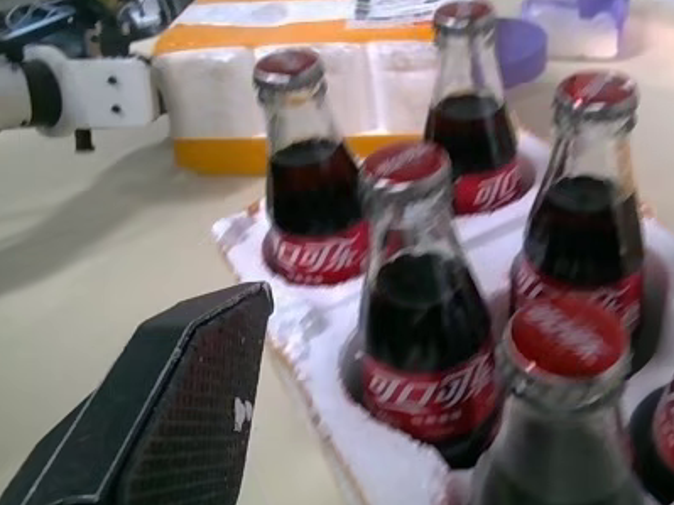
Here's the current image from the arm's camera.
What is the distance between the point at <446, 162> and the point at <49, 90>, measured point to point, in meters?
Looks like 0.370 m.

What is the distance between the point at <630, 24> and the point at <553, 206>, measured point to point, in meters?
Looks like 0.517 m.

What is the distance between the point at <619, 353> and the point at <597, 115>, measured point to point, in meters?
Looks like 0.108 m.

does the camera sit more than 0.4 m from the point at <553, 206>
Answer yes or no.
no

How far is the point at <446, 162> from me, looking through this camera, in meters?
0.200 m from the camera.

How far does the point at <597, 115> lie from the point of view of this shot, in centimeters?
The depth is 21.5 cm.

